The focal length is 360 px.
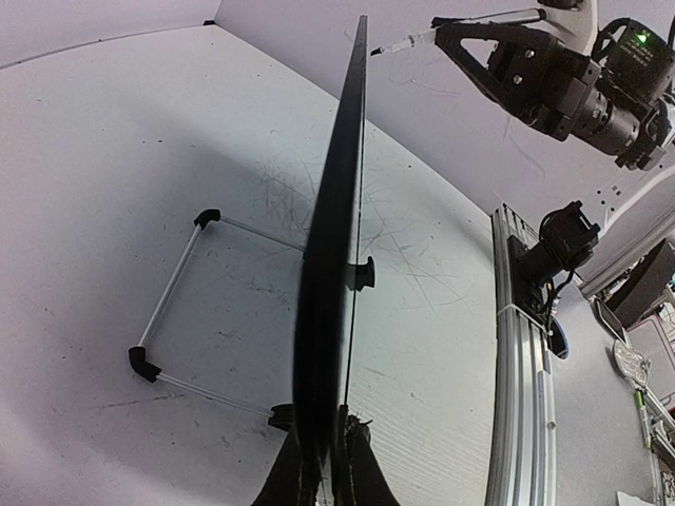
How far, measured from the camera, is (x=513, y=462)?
0.28m

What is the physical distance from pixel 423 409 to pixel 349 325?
104 mm

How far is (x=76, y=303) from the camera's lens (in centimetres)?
20.2

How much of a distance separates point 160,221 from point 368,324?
8.23 inches

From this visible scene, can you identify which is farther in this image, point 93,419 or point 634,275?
point 634,275

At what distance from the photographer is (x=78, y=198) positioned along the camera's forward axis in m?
0.25

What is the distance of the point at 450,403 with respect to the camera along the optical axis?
0.32 metres

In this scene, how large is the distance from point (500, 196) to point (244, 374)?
0.64 meters

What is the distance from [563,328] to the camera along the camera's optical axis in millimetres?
548

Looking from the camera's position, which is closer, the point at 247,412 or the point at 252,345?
the point at 247,412

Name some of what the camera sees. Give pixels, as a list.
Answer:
- board [335, 233]
- wire stand [169, 286]

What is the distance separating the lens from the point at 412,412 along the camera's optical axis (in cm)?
28.7

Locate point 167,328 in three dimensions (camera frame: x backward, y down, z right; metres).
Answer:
(-0.230, 0.057, -0.113)

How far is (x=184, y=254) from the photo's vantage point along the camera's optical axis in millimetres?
276

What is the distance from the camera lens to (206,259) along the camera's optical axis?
0.28 m

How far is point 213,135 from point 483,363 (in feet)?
1.36

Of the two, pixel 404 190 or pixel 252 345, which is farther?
pixel 404 190

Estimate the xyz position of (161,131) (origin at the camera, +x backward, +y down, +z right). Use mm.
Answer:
(-354, -127, -184)
